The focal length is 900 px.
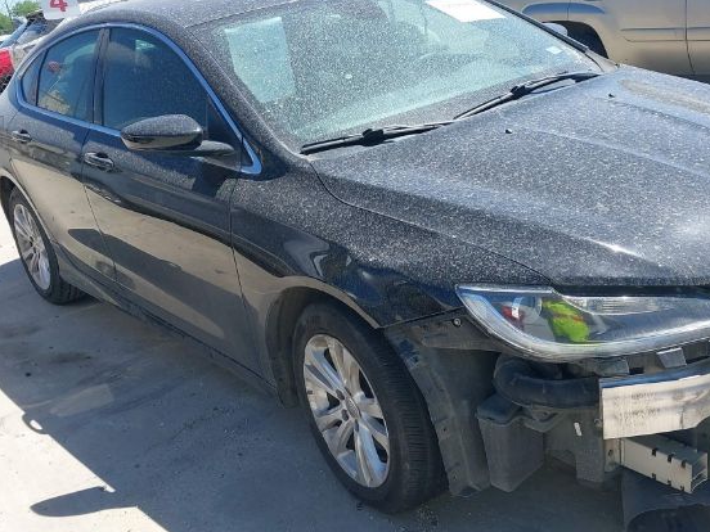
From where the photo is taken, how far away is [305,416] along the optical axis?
12.4ft

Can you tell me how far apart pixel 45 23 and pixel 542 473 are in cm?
1279

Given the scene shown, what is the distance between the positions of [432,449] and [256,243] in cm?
98

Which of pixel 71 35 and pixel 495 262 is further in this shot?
pixel 71 35

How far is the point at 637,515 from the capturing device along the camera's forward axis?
273cm

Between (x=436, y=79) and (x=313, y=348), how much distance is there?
4.17 feet

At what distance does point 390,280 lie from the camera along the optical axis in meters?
2.76

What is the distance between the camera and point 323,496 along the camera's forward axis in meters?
3.41

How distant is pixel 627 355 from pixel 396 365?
0.76 m

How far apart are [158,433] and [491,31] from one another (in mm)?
2400

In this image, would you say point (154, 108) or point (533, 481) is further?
point (154, 108)

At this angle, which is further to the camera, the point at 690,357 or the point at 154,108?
the point at 154,108

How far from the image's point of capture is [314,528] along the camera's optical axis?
323cm

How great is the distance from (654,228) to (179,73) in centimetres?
212

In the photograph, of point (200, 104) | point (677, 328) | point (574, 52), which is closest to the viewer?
point (677, 328)

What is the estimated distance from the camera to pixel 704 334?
242cm

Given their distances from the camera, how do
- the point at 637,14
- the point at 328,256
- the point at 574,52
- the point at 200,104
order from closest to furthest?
the point at 328,256
the point at 200,104
the point at 574,52
the point at 637,14

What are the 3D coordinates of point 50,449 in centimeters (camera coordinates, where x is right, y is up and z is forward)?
(-138, -83, 414)

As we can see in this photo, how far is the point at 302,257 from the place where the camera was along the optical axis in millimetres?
3064

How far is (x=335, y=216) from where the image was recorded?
3009mm

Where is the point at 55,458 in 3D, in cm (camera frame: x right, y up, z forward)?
(-133, -86, 405)

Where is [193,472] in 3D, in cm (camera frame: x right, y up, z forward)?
(-67, -85, 374)

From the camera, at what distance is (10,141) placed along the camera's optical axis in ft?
17.7
